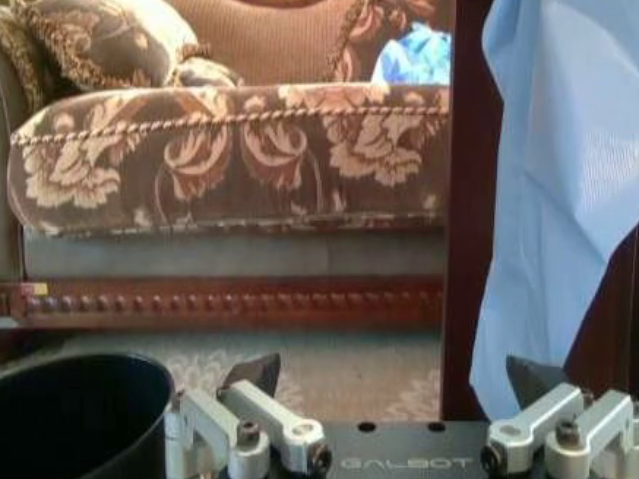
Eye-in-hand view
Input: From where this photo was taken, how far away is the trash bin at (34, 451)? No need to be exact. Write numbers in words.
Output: five hundred seventy-seven millimetres
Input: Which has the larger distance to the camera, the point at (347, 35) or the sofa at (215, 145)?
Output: the point at (347, 35)
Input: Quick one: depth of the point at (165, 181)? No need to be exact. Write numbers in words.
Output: nine hundred seventy-eight millimetres
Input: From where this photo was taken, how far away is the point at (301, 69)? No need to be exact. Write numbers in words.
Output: one thousand seven hundred forty millimetres
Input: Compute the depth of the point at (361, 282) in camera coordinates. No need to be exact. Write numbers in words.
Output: one thousand seventy-three millimetres
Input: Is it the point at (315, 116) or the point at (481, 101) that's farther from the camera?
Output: the point at (315, 116)
